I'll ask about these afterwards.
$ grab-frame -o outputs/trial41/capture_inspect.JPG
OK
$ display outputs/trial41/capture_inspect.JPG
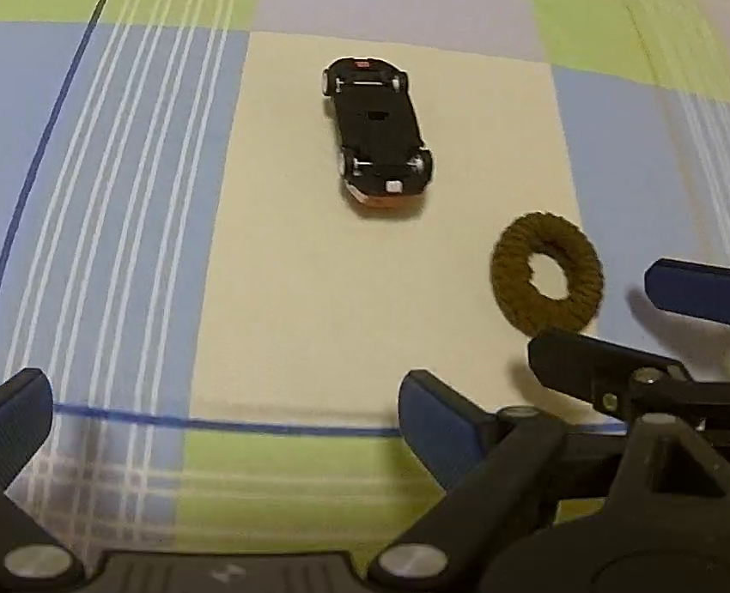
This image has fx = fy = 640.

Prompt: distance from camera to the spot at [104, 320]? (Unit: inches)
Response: 7.7 inches.

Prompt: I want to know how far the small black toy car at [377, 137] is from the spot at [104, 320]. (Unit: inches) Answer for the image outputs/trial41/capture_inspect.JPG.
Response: 4.4 inches.

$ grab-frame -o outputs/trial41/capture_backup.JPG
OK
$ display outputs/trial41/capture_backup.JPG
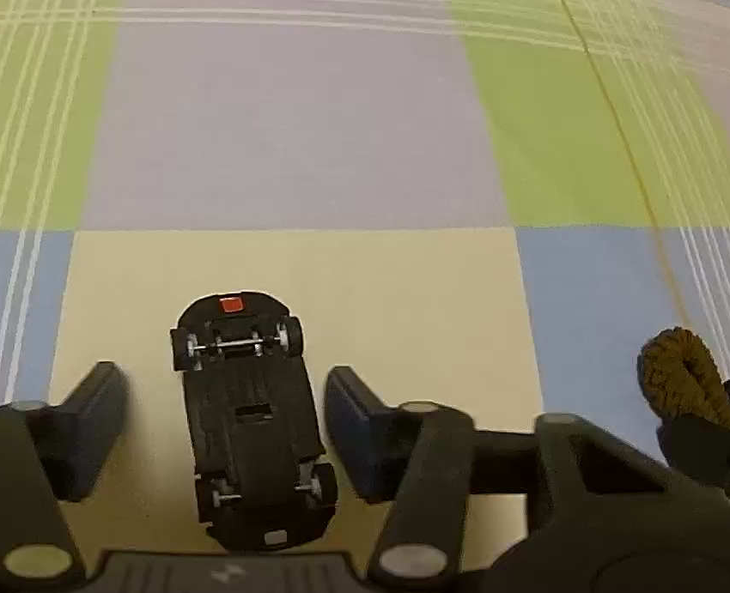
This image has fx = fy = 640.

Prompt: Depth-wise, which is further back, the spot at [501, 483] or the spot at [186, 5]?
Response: The spot at [186, 5].

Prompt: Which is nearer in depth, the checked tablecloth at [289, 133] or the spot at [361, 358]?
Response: The spot at [361, 358].

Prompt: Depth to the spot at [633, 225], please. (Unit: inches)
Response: 9.3 inches.

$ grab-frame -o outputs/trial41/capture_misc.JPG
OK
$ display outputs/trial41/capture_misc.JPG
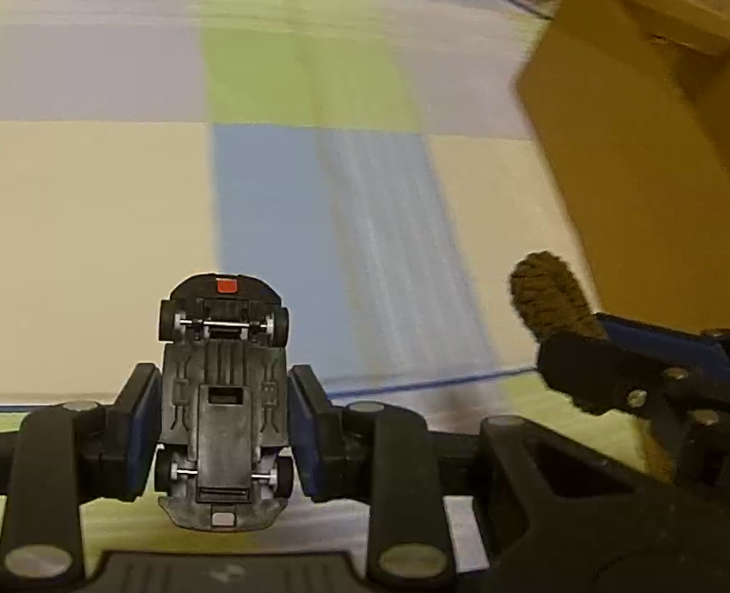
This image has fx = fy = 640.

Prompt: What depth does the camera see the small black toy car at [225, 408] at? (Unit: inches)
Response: 5.6 inches.

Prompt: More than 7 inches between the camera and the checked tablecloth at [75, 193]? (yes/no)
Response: Yes.

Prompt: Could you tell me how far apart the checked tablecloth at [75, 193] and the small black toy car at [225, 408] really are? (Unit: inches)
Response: 8.5 inches.

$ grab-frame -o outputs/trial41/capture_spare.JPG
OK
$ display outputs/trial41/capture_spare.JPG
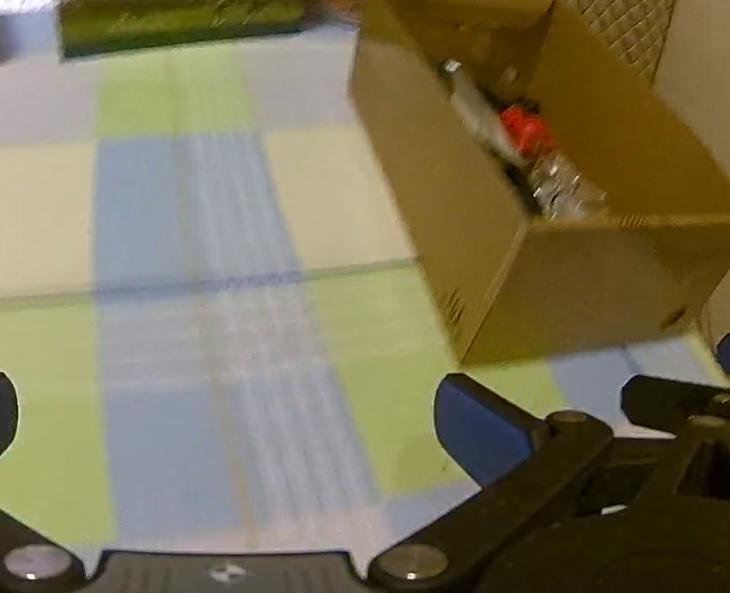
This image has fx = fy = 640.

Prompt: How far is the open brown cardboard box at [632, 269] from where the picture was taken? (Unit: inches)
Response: 15.2 inches.

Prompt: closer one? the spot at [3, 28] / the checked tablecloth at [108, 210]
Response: The checked tablecloth at [108, 210].

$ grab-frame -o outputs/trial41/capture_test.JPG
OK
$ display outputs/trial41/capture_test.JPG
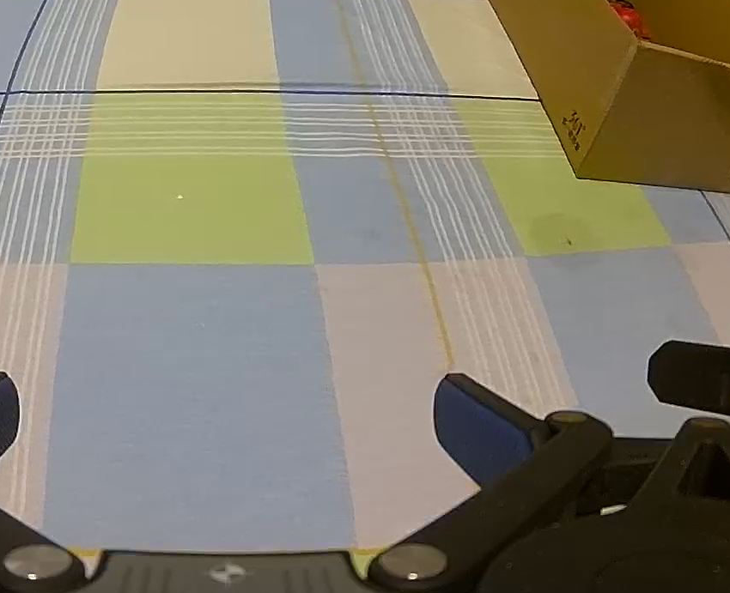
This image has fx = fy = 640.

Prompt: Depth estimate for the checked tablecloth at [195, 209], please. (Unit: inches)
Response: 15.5 inches.

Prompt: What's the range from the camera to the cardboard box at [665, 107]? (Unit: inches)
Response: 17.2 inches.

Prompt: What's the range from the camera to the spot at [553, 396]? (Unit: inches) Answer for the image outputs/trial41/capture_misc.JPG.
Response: 13.7 inches.

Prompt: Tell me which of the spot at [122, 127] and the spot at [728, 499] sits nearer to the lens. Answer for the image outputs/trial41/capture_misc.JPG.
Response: The spot at [728, 499].

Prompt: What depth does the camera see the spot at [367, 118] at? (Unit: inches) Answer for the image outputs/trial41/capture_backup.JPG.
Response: 8.8 inches.

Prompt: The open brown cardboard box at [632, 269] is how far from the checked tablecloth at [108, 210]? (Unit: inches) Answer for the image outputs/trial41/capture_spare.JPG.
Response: 14.6 inches.

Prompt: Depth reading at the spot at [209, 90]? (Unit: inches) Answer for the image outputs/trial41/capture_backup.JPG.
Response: 8.3 inches.

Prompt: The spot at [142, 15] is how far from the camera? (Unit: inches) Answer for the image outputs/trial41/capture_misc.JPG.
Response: 15.4 inches.

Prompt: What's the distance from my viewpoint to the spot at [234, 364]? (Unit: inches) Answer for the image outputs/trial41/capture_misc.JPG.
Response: 5.8 inches.

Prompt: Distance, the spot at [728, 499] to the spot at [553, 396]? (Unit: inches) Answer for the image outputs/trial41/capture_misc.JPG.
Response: 8.4 inches.

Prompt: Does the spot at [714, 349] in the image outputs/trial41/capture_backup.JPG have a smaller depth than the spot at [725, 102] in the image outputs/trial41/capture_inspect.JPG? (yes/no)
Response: Yes.

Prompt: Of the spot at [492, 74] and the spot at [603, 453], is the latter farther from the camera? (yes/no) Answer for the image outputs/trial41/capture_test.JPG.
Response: No.

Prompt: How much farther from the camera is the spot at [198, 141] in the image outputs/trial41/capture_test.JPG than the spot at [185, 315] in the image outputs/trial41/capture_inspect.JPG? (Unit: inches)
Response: 8.9 inches.

